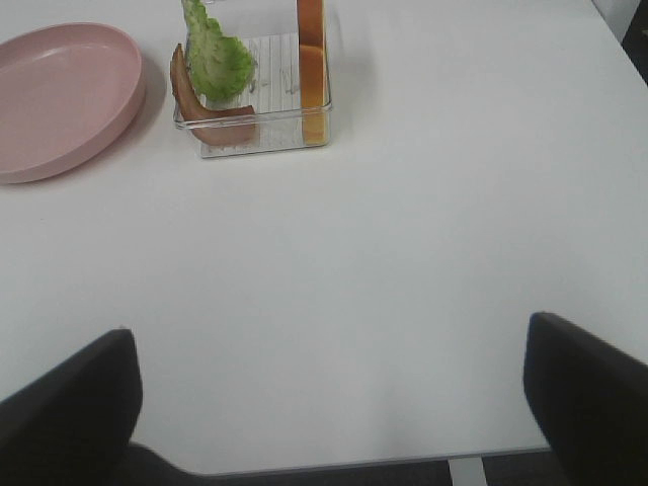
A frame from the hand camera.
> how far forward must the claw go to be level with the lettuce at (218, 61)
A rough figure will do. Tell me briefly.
41 cm ahead.
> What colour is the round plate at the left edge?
Pink
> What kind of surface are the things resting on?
A plain white tabletop
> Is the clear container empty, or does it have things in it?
It has several things in it.
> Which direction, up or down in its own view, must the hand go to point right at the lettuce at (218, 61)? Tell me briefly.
Needs to go up.
